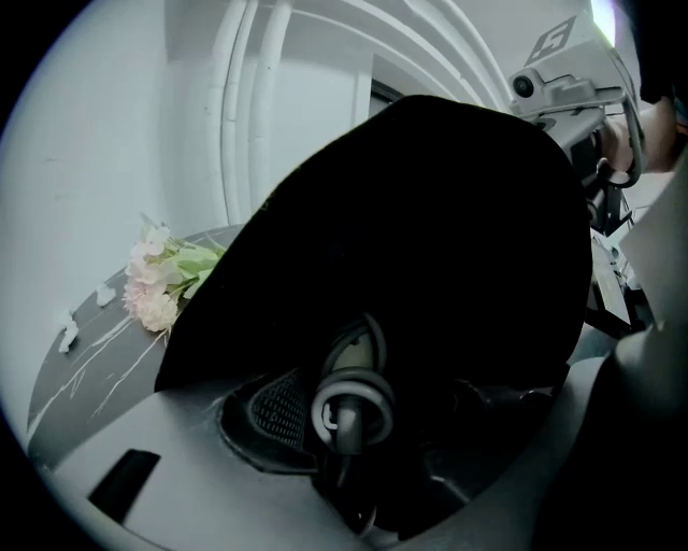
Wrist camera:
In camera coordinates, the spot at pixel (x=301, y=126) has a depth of 25 inches.
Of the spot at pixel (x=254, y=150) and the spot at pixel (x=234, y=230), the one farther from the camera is the spot at pixel (x=254, y=150).
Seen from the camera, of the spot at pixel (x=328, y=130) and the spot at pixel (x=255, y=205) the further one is the spot at pixel (x=328, y=130).
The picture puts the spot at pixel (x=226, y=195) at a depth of 21 inches.
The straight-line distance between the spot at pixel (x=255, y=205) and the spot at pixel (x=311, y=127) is 20 inches.
